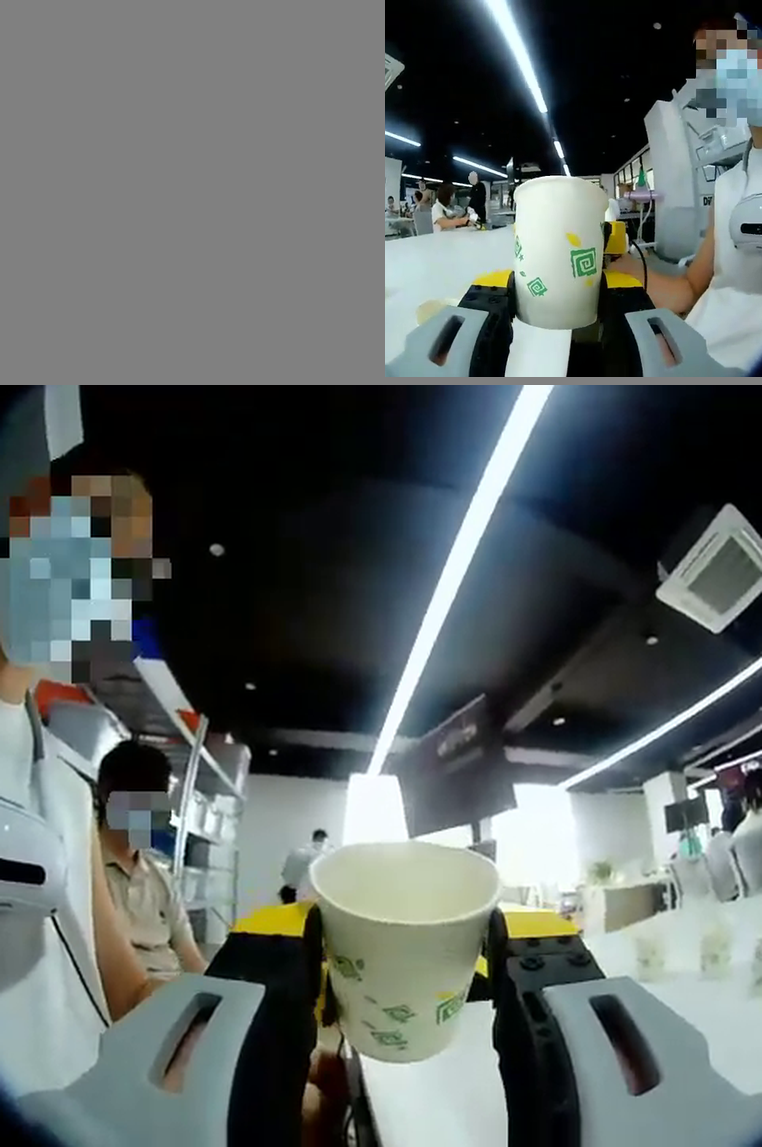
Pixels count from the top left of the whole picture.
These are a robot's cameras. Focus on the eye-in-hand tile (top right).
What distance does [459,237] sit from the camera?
935mm

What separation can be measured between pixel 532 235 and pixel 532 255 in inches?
0.47

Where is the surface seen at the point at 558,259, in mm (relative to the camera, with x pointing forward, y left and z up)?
(85, 8, -39)

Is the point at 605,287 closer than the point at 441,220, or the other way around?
the point at 605,287

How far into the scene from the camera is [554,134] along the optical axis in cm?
379.8

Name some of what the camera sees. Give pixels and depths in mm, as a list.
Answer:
- white counter (429, 267): 372 mm

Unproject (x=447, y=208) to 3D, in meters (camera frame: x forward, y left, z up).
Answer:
(1.347, 1.281, -0.192)

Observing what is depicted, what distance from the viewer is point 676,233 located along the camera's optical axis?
3.880 feet

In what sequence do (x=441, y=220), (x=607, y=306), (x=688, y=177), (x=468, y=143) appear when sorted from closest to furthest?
(x=607, y=306) < (x=441, y=220) < (x=688, y=177) < (x=468, y=143)

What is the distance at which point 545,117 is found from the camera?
3.092m

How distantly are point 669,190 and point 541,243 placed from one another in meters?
2.547

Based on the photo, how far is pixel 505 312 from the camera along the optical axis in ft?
0.201

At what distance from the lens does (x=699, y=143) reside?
1661 millimetres

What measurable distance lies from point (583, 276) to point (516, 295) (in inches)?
1.82

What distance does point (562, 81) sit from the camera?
84.27 inches

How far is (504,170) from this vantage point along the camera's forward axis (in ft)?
17.993

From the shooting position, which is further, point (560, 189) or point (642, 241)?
point (642, 241)

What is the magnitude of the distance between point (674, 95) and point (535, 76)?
167.7cm
